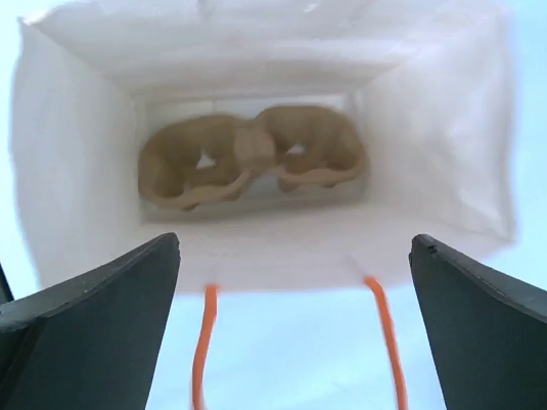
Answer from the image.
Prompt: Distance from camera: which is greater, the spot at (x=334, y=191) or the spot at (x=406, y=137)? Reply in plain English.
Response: The more distant is the spot at (x=334, y=191).

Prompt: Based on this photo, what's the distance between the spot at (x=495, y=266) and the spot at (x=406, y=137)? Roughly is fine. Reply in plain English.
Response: That's roughly 31 cm.

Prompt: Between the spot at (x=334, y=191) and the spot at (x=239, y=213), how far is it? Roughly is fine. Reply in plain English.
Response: My estimate is 10 cm.

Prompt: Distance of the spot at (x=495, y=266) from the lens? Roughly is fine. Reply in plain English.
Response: It's about 49 cm away.

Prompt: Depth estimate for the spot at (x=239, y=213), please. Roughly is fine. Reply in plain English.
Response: 41 cm or so.

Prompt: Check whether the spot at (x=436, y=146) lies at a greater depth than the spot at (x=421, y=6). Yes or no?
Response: Yes.

